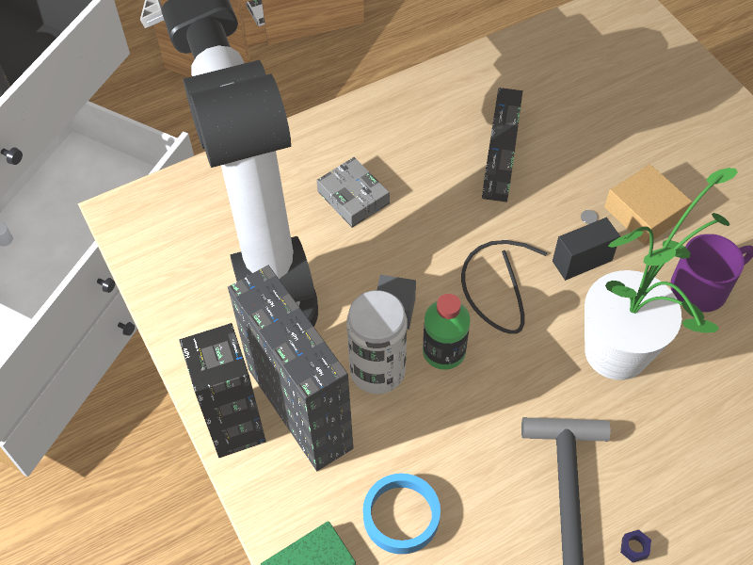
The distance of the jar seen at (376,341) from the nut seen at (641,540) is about forty centimetres.
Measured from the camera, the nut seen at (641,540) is one hundred twenty-three centimetres away.
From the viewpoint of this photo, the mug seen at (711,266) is one hundred forty-five centimetres away.
